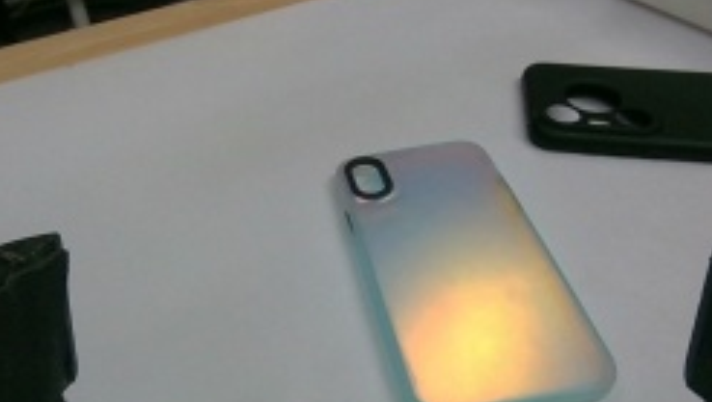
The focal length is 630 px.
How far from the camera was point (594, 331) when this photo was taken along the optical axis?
23.6cm

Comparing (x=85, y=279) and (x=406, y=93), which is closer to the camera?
(x=85, y=279)

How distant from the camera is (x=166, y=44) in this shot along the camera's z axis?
41.9 centimetres

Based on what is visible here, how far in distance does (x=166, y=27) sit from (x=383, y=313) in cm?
33.8

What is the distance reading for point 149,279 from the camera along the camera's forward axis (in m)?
0.259

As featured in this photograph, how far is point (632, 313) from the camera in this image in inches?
9.78

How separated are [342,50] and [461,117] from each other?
0.102 m

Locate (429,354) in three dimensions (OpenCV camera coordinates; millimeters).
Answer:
(26, 55, 222)

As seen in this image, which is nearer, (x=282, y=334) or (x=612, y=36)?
(x=282, y=334)

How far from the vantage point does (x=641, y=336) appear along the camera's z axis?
24.0 cm

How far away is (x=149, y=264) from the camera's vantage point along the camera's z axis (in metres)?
0.266

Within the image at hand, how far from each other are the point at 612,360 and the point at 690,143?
14.3cm

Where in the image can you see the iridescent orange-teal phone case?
(467, 284)

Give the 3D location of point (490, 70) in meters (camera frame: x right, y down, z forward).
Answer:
(0.081, -0.079, 0.392)

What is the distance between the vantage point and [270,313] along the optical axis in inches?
9.69

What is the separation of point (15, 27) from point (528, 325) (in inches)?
78.05

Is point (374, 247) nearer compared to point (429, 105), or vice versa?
point (374, 247)

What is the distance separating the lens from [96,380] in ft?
0.726
